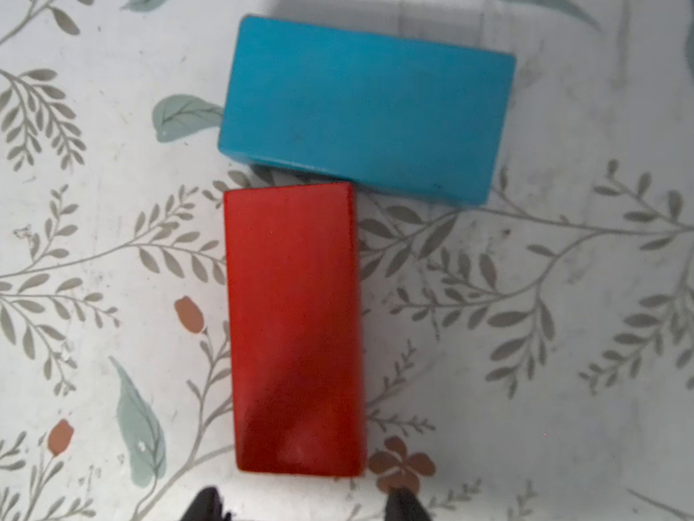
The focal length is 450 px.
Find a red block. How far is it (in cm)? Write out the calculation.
Location: (295, 328)
Opposite edges: (229, 335), (361, 328)
Size in pixels = sqrt((361 - 229)^2 + (335 - 328)^2) = 132 px
True size ≈ 2.9 cm
Depth = focal length * true size / size in pixels = 450 * 2.9 / 132 = 9.9 cm
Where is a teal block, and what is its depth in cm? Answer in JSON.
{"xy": [366, 109], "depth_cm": 9.6}
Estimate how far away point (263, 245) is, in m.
0.097
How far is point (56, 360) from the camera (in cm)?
12.6
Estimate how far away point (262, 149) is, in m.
0.098
